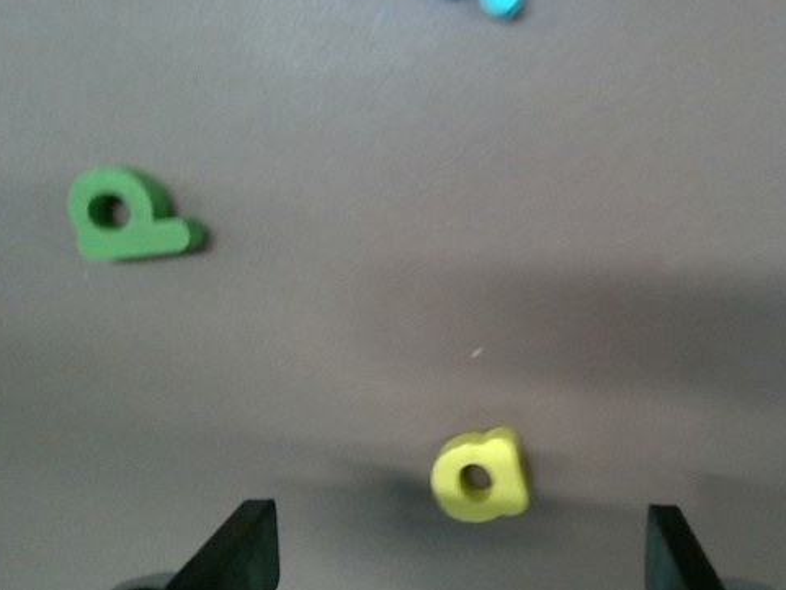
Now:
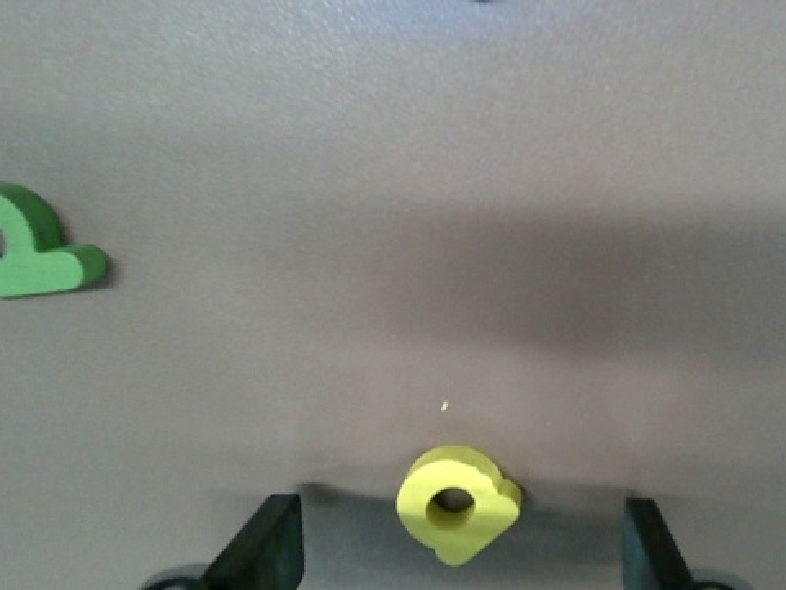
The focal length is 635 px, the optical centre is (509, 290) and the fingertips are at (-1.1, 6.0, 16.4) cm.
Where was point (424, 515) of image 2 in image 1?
[452, 490]
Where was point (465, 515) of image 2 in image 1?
[486, 494]
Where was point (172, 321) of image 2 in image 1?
[254, 281]
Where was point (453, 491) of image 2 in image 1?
[476, 469]
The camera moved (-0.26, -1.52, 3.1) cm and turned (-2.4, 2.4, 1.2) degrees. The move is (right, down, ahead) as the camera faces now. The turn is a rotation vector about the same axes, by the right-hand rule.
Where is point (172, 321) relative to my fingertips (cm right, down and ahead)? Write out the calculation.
Same point in image 1: (254, 281)
Lens distortion: small
Without the rotation = (254, 281) rotated by (2.4, -2.4, -1.2) degrees = (222, 260)
Shift in y = 260 - 321 = -61 px
Pixels from centre = 260 - 290 = -30 px
Depth = (focal length * move down - pixels from centre * move ahead) / shift = (635 * (-1.52) - (-30) * 3.1) / (-61) = (-965.2 - (-93)) / (-61) = -872.2 / (-61) = 14.3 cm
Right of the camera = (x - centre x) * depth / focal length = (172 - 509) * 14.3 / 635 = -7.6 cm
Down from the camera = (y - centre y) * depth / focal length = (321 - 290) * 14.3 / 635 = 0.7 cm
From the fingertips = (right, down, depth) - fingertips = (-7.6, 0.7, 14.3) - (-1.1, 6.0, 16.4) = (-6.5, -5.3, -2.1) cm
Between the fingers? no
